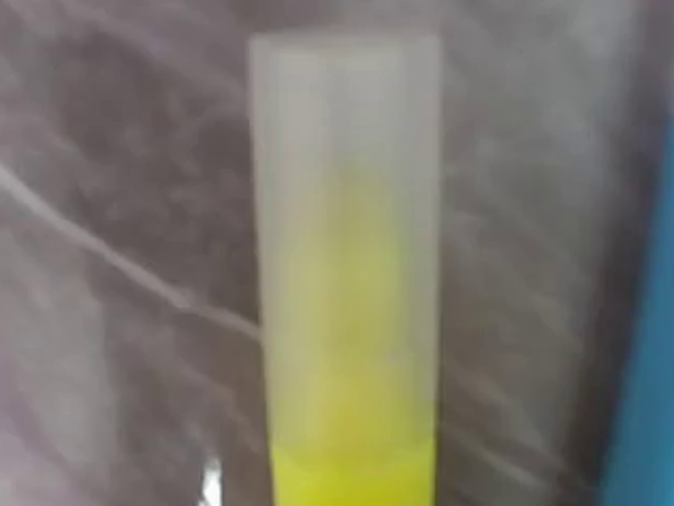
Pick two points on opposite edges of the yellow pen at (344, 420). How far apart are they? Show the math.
Real size ≈ 1.4 cm
Edge pixels: (269, 420), (434, 420)
Size in the image = 434 - 269 = 165 px
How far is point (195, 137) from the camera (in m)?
0.09
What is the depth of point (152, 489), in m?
0.10
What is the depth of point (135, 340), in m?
0.10
